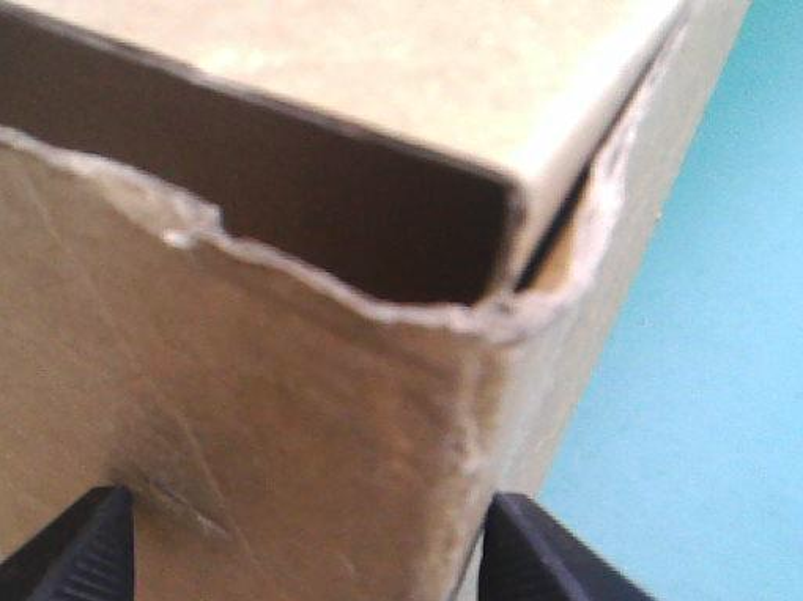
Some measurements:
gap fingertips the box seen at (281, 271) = 0.063 m
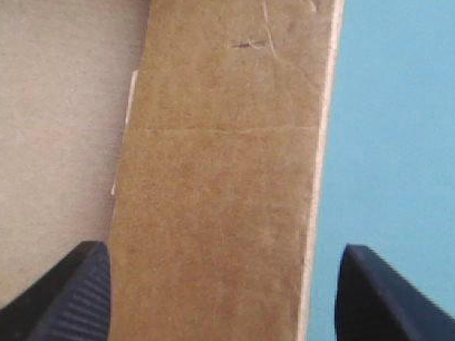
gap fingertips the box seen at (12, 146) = 0.185 m
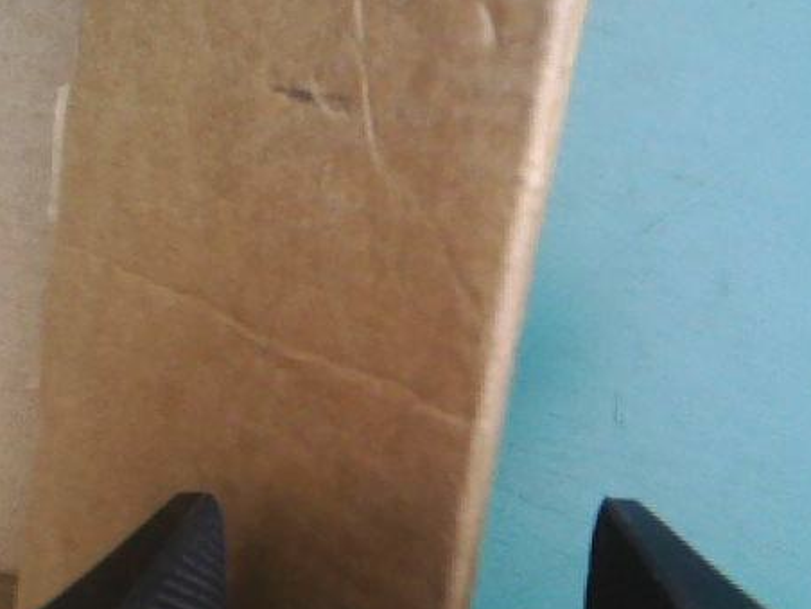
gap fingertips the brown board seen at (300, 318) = 0.036 m
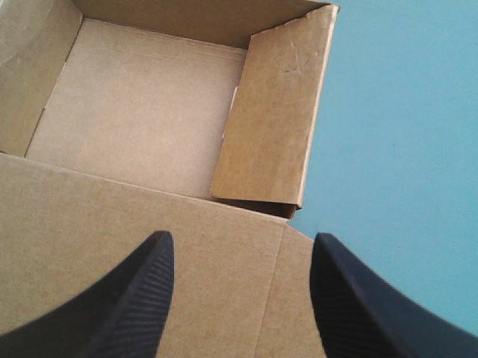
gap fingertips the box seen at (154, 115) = 0.302 m
